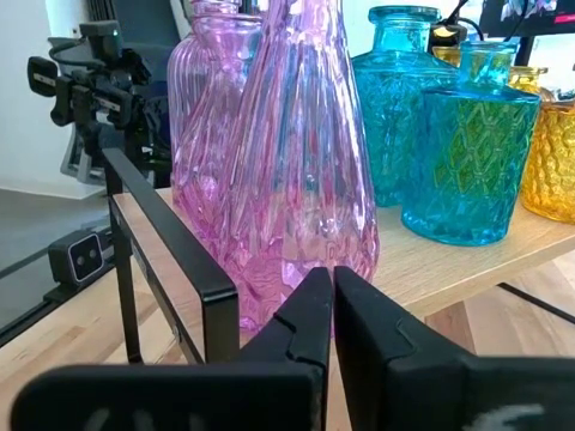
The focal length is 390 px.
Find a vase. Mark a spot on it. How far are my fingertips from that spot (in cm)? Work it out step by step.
Where the fingertips would meet: pixel (332, 282), depth ≈ 10.9 cm
Vase: pixel (477, 119), depth ≈ 19.9 cm
Forward = object depth - fingertip depth = 19.9 - 10.9 = 9.0 cm
Right of the fingertips ≈ 8.3 cm
Down from the fingertips ≈ -6.8 cm
Distance = √(forward² + right² + down²) = √(9.0² + 8.3² + (-6.8)²) = 14.0 cm
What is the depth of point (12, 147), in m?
3.07
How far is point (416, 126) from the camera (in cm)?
24.6
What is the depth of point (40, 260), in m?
2.35
